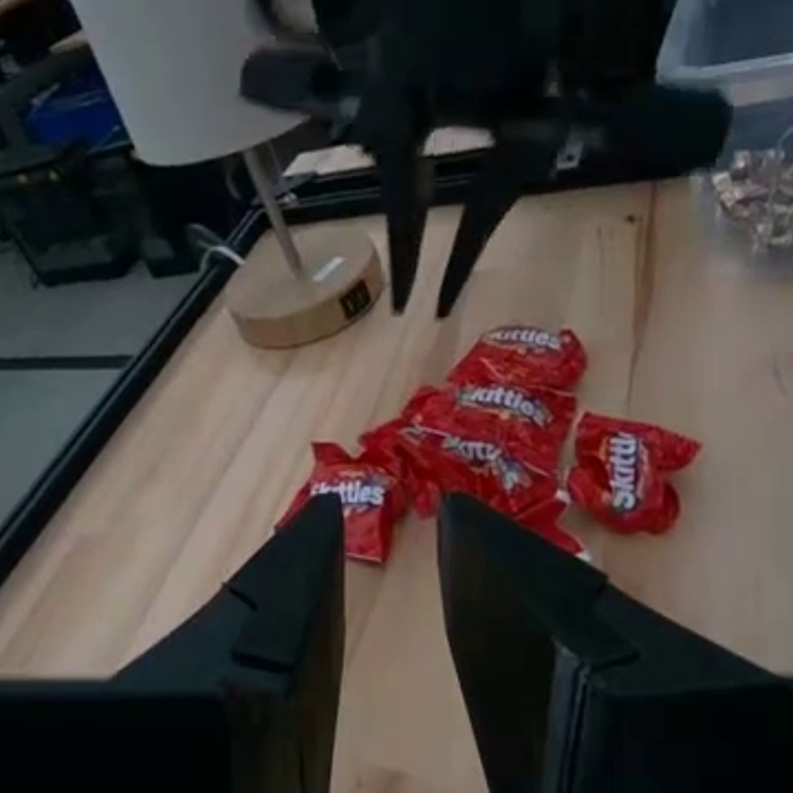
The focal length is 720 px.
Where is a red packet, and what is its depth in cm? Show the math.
Location: (631, 452)
Edge pixels: (577, 459), (675, 491)
Span in pixels = sqrt((675 - 577)**2 + (491 - 459)**2) = 103 px
True span ~ 5.0 cm
Depth = focal length * true span / span in pixels = 720 * 5.0 / 103 = 35.0 cm
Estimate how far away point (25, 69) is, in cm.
329.9
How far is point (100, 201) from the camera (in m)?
2.854
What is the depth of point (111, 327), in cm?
266.8
